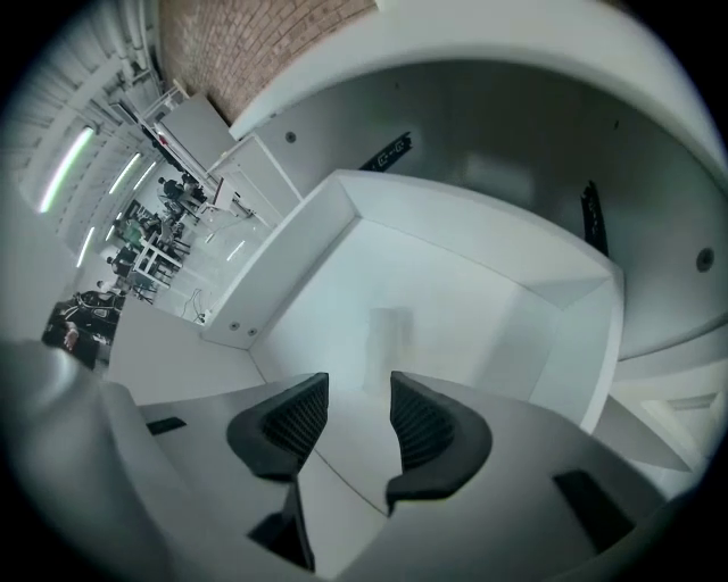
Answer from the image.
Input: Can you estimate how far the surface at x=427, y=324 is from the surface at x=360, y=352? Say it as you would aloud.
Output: Eight centimetres
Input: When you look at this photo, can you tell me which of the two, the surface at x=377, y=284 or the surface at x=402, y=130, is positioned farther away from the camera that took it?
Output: The surface at x=402, y=130
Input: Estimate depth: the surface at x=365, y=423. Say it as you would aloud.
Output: Fifteen centimetres
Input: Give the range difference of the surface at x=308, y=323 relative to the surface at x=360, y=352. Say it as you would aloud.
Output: Three centimetres
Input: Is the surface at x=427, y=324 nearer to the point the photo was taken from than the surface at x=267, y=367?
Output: Yep
